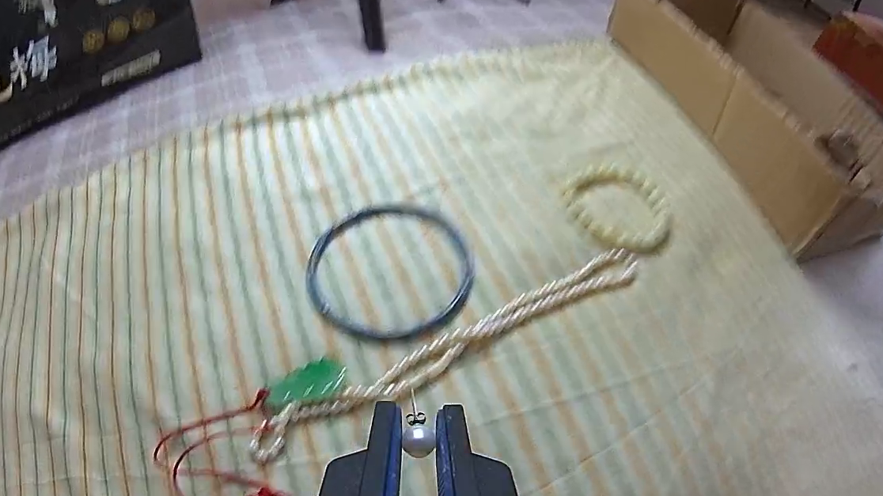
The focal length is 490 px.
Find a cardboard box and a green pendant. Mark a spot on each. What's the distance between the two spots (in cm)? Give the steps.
Cardboard box: pixel (815, 157), depth ≈ 18.6 cm
Green pendant: pixel (314, 382), depth ≈ 17.8 cm
Gap in the image plane ≈ 27.2 cm
Depth gap = 18.6 − 17.8 = 0.8 cm
Distance = √(gap in the image plane² + depth gap²) = √(27.2² + 0.8²) = 27.2 cm
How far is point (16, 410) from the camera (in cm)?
15.6
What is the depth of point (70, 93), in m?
0.27
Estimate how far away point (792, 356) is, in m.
0.19
